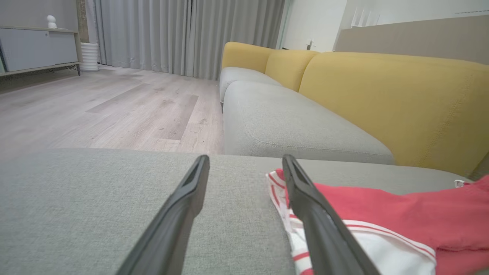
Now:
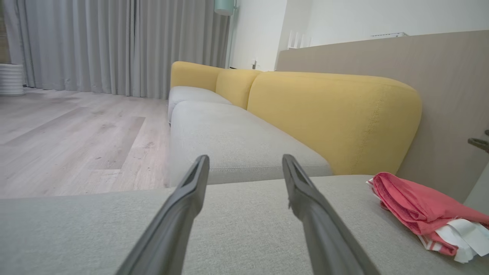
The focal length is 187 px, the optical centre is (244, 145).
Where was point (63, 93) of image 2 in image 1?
[129, 71]
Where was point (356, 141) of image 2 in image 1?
[430, 132]
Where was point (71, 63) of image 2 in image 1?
[136, 43]
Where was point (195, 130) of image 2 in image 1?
[253, 108]
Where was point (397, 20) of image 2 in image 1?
out of view
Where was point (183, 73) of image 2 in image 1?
[235, 54]
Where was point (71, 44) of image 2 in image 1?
[136, 25]
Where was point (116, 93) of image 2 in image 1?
[172, 72]
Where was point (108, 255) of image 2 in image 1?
[209, 198]
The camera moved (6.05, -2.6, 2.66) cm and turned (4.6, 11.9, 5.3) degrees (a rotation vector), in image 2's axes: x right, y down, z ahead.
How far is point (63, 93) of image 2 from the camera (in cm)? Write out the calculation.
In image 1: (129, 71)
Lens distortion: too large to triangulate
Depth by eye ≈ 250.0 cm
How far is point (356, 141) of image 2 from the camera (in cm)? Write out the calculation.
In image 1: (430, 132)
Lens distortion: too large to triangulate
Depth by eye ≈ 67.8 cm
